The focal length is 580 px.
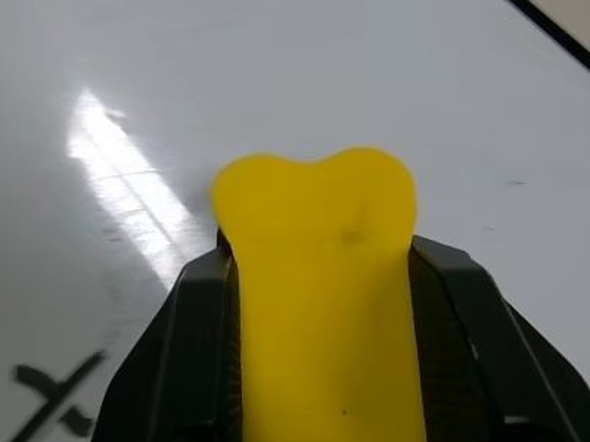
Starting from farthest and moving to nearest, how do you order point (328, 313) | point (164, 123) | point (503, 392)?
point (164, 123), point (328, 313), point (503, 392)

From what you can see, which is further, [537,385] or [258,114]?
[258,114]

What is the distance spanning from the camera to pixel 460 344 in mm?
69

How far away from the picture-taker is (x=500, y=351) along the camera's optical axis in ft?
0.222

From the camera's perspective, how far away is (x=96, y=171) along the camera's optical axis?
0.395ft

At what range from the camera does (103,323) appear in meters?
0.108

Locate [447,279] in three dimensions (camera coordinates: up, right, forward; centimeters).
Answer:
(-0.8, 2.0, 7.8)

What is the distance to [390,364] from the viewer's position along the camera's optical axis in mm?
86

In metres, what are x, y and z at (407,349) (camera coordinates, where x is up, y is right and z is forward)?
(-0.019, 0.017, 0.087)

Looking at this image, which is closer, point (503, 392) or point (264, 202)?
point (503, 392)

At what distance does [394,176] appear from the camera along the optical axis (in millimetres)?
104

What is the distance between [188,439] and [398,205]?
0.055 meters

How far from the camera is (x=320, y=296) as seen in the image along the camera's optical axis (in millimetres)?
91

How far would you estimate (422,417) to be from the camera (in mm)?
83

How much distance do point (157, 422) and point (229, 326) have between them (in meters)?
0.017

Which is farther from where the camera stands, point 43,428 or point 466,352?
point 43,428

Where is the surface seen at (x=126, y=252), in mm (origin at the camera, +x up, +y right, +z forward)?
(-6, -34, 114)

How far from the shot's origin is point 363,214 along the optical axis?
0.099 m

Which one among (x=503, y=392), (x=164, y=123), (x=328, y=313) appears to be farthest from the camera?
(x=164, y=123)

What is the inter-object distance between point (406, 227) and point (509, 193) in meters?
0.036

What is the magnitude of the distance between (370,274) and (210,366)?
0.119 feet

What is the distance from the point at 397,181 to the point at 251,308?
3.5cm

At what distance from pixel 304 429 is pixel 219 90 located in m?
0.079
